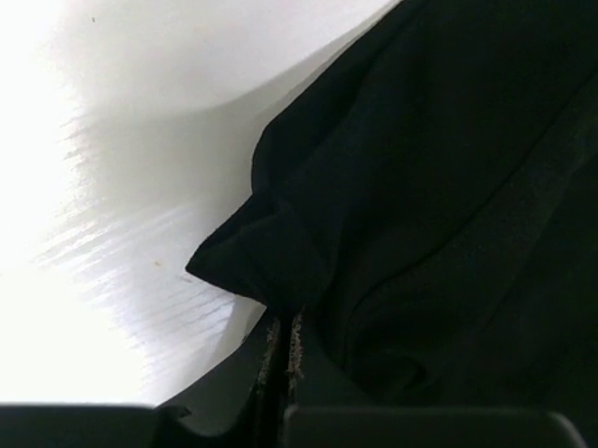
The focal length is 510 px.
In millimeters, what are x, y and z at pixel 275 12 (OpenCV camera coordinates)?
(-8, -69, 172)

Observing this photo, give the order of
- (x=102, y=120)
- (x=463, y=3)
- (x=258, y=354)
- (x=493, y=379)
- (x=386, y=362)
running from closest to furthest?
(x=258, y=354) < (x=102, y=120) < (x=463, y=3) < (x=386, y=362) < (x=493, y=379)

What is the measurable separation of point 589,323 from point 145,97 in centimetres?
23.1

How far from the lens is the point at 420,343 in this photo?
8.31 inches

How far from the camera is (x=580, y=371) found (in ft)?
0.84

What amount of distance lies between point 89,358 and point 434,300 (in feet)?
0.45

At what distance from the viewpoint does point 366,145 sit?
0.19 m

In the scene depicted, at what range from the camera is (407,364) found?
0.21m

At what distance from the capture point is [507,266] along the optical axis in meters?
0.21

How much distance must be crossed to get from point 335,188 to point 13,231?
11.0cm

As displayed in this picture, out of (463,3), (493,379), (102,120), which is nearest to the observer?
(102,120)

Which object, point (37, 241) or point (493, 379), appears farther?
point (493, 379)

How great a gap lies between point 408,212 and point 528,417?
17.1 cm

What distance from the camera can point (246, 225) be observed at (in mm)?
179

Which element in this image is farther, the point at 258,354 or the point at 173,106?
the point at 173,106

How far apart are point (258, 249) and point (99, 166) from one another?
2.32 inches

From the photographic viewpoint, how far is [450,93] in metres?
0.19

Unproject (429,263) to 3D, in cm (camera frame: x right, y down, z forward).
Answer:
(5.3, 1.6, 20.6)

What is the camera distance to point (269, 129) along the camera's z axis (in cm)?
18.1

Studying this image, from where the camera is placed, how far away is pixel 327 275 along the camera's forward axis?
0.624ft

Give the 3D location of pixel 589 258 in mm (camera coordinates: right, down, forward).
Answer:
(137, 16, 237)

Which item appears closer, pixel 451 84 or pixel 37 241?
pixel 37 241

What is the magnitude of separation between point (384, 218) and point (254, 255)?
5.5 centimetres
